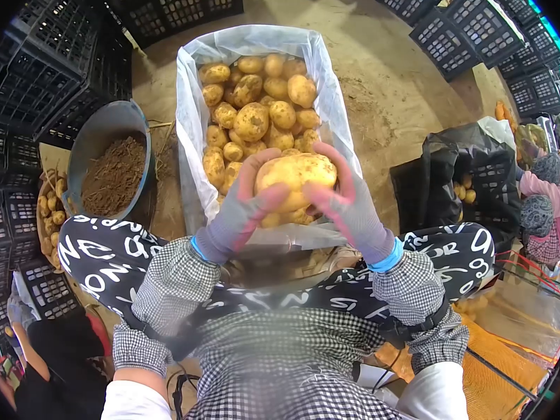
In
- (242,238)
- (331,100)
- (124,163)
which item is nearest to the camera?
(242,238)

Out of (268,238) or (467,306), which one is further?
(467,306)

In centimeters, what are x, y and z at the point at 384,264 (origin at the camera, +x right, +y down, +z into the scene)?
(13.8, 7.2, 25.4)

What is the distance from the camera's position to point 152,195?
25.89 inches

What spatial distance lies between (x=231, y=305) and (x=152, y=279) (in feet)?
0.540

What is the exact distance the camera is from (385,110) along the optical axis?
685mm

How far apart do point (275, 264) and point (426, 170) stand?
1.726ft

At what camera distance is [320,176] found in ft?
0.818

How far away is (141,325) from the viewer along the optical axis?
0.780ft

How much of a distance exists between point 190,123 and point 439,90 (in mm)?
1152

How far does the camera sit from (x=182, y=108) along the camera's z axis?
0.377m

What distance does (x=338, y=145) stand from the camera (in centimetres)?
41.1

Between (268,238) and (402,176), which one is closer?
(268,238)

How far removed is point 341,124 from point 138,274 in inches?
18.13

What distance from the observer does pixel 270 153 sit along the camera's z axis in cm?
28.9

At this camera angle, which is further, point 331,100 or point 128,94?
point 128,94

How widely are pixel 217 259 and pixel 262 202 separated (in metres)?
0.105

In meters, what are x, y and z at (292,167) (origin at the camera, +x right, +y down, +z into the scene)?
(0.016, -0.052, 0.258)

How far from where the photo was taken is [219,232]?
10.13 inches

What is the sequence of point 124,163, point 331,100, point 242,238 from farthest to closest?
point 124,163
point 331,100
point 242,238

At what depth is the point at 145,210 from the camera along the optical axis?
2.215 ft

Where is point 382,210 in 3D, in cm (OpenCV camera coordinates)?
(36.0, 0.0, 69.8)

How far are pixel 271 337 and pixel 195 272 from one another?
0.575 ft
